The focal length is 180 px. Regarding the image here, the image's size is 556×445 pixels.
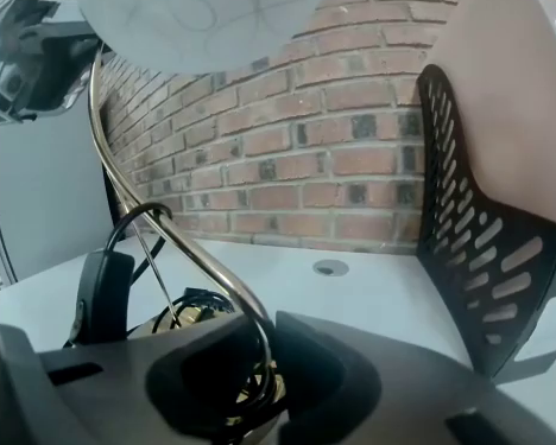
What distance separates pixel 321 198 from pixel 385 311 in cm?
22.1

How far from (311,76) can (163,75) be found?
476 millimetres

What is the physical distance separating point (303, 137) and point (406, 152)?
0.184m

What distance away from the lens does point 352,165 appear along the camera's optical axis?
0.300 meters

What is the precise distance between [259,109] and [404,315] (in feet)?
1.365

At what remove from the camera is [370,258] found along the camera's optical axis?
302 millimetres

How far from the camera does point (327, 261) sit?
0.307 m

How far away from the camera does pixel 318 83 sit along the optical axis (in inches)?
11.01

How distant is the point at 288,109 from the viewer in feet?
1.035

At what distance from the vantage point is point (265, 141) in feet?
1.150

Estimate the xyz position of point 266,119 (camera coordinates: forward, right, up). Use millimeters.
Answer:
(336, -21, 210)

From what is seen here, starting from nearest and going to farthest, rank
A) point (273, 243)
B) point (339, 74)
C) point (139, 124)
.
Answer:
1. point (339, 74)
2. point (273, 243)
3. point (139, 124)

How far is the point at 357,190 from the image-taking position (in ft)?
1.009

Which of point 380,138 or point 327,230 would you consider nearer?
point 380,138

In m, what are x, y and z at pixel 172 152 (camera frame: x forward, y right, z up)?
(0.464, -0.308, 0.210)

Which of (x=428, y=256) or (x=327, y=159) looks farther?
(x=327, y=159)

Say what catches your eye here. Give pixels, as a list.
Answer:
- black cable [133,214]

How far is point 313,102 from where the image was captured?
29.4 centimetres
